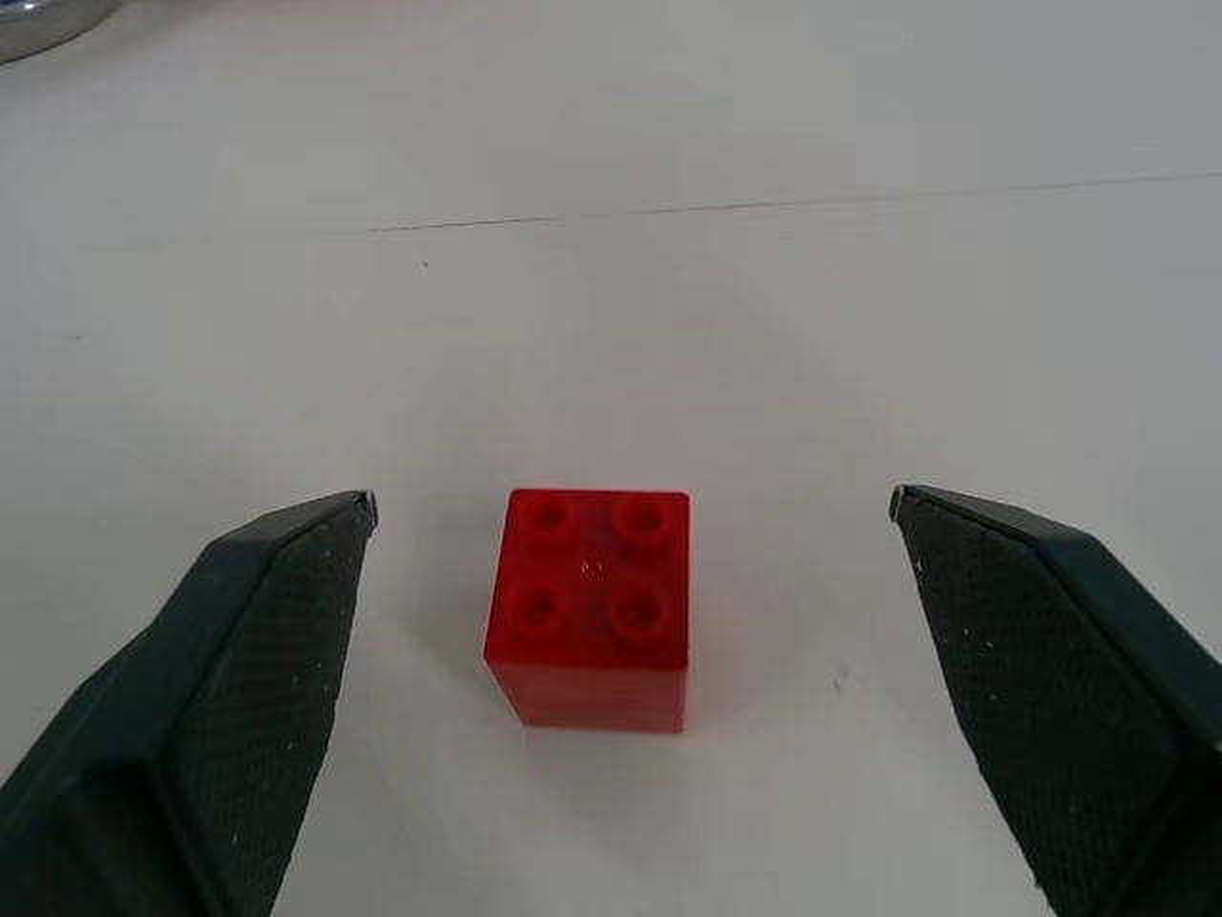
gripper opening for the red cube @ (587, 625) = 3.0 cm
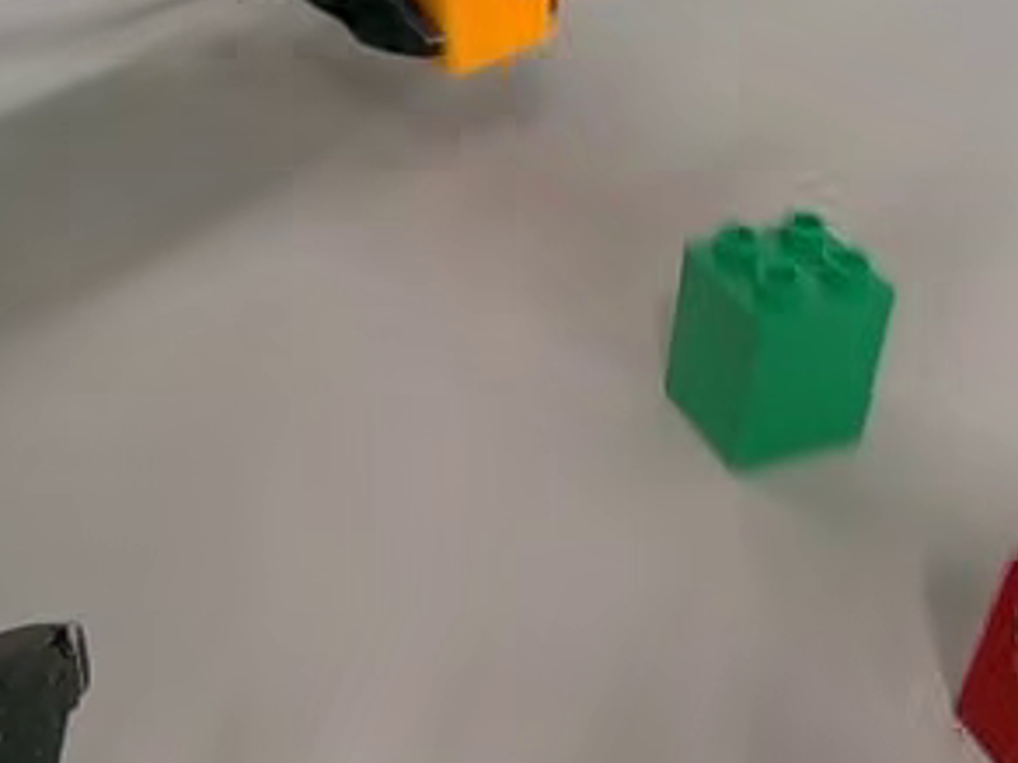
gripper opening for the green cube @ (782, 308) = 4.2 cm
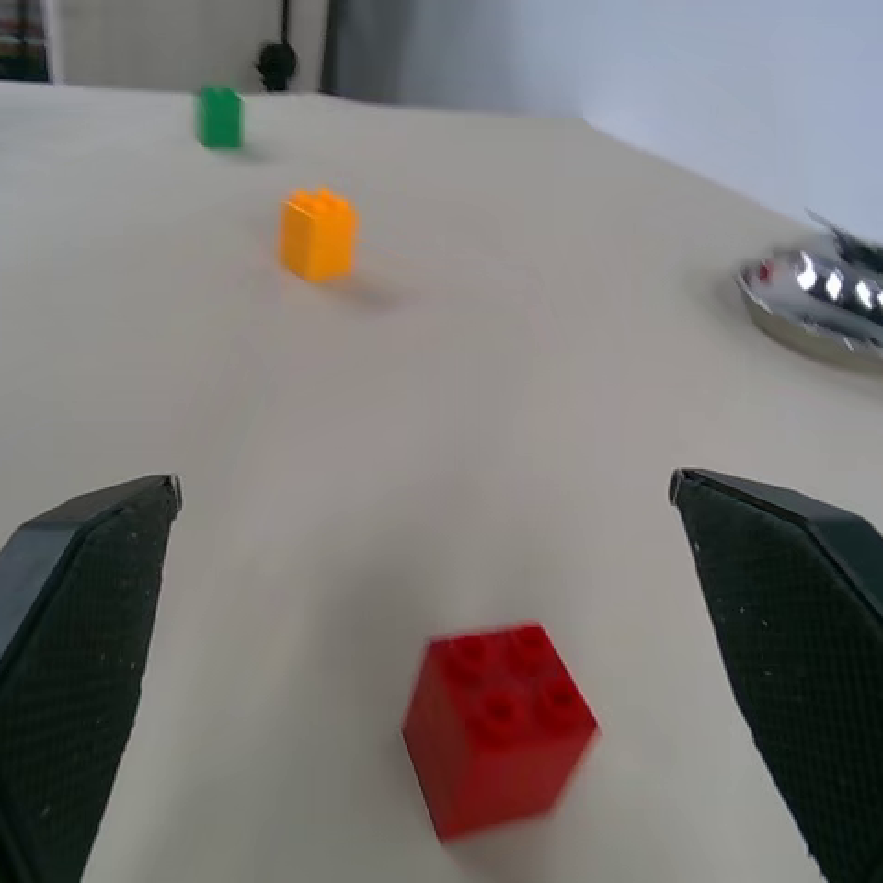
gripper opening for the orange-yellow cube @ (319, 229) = 3.9 cm
